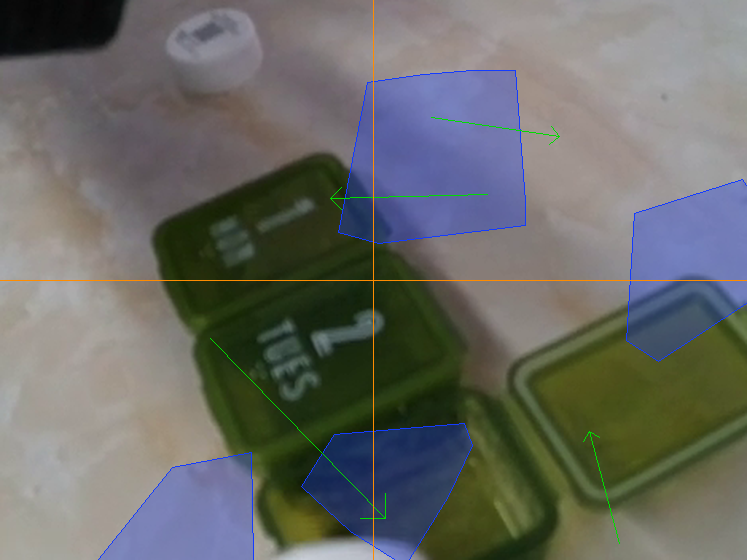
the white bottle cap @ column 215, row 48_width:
0.024 meters
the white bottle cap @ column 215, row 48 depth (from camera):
0.213 meters
